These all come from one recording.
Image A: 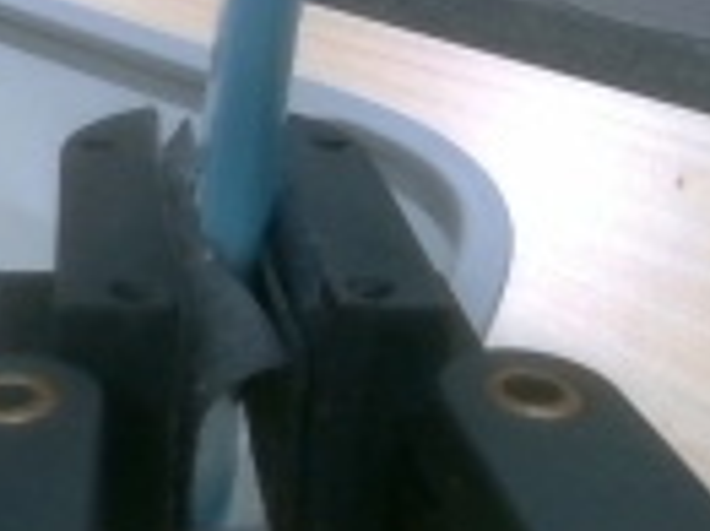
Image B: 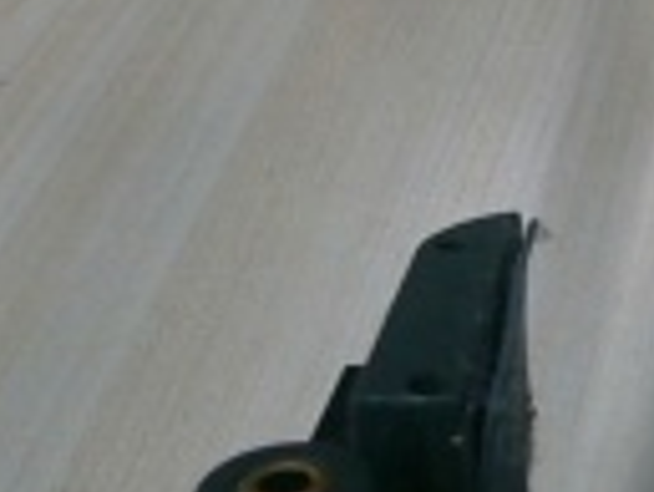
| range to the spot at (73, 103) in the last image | 19cm |
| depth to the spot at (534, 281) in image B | 15cm |
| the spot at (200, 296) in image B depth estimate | 17cm |
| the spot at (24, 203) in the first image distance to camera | 20cm |
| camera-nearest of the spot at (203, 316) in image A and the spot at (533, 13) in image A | The spot at (203, 316) in image A |
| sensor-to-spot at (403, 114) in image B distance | 18cm |
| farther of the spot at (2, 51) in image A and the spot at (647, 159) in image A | The spot at (647, 159) in image A |
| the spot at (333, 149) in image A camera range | 10cm |
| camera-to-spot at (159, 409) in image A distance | 8cm |
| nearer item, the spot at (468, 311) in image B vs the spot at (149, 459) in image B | The spot at (468, 311) in image B |
